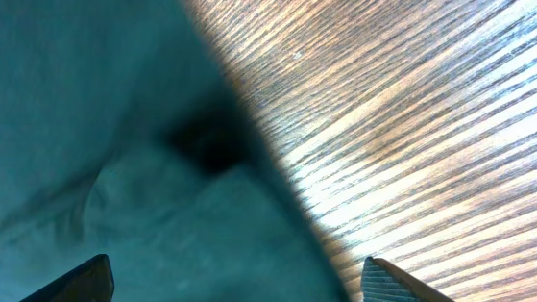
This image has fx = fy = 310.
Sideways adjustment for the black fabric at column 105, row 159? Roughly 64 mm left.
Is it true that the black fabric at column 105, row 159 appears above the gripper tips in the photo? Yes.
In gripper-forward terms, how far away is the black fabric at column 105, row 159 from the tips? Roughly 58 mm.
